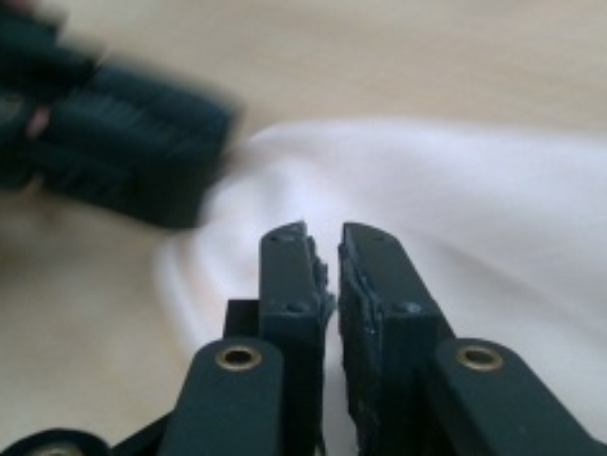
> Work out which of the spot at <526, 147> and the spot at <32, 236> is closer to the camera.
The spot at <526, 147>
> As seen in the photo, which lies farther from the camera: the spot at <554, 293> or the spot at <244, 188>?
The spot at <244, 188>
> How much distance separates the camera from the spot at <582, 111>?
0.14 metres
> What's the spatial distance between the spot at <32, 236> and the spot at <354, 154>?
0.11 metres
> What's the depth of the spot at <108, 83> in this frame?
0.14 metres
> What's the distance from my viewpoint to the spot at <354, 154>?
0.15 metres
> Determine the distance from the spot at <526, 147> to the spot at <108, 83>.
0.10 metres
